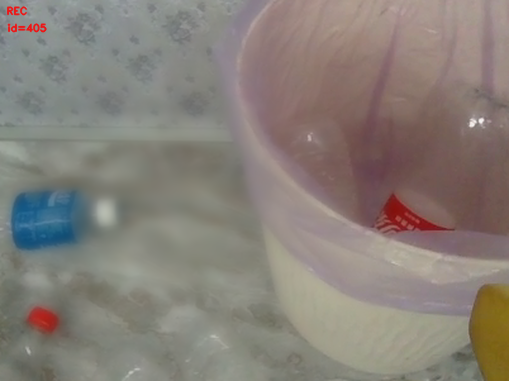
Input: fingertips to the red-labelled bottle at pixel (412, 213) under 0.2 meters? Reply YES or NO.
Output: NO
